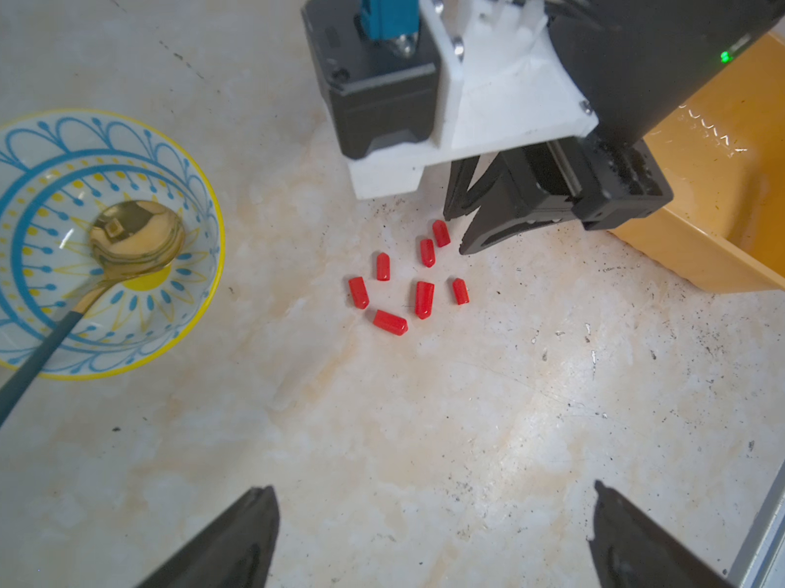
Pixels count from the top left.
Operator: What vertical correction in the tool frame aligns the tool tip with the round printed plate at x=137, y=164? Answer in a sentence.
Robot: The up/down offset of the round printed plate at x=137, y=164 from the tool axis, in the gripper frame, is 2.9 inches up.
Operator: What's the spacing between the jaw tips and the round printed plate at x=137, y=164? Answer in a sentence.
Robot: The distance separating the round printed plate from the fingertips is 8.3 inches.
